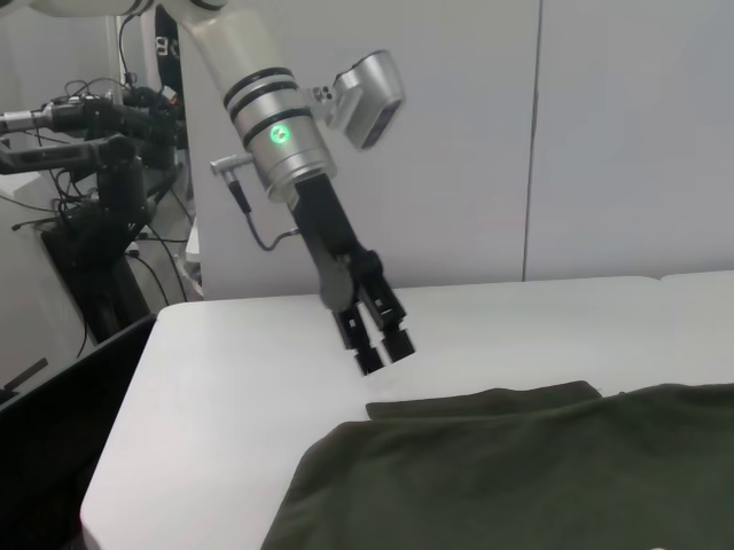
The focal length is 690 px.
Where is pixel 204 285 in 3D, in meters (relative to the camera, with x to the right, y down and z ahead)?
(-0.205, 0.010, 0.845)

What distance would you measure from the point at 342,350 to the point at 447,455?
0.728ft

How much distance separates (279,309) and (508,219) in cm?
30.0

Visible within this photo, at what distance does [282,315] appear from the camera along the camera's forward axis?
30.07 inches

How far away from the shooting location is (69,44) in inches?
87.72

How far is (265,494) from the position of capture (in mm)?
455

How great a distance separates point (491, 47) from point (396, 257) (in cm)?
26.4

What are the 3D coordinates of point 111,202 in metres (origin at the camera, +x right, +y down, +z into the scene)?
(-0.563, -0.162, 1.507)

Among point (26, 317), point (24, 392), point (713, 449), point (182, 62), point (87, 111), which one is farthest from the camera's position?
point (26, 317)

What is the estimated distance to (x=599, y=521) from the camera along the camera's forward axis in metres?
0.406

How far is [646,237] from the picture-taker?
875mm

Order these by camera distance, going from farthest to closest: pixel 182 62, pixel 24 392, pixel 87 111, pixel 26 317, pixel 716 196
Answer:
pixel 26 317 → pixel 87 111 → pixel 716 196 → pixel 182 62 → pixel 24 392

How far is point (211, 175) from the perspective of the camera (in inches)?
31.64

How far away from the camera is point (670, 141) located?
33.05 inches

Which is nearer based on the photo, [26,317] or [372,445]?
[372,445]

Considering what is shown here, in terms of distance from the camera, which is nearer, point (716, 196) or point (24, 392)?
point (24, 392)

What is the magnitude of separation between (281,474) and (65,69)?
7.041 feet

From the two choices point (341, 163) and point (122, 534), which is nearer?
point (122, 534)

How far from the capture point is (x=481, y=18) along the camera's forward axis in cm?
77.3

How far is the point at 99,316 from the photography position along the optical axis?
6.005ft

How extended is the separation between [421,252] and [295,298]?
16.5cm

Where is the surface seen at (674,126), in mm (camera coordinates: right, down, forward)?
(358, -180, 834)

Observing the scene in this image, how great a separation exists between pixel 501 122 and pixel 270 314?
1.140ft
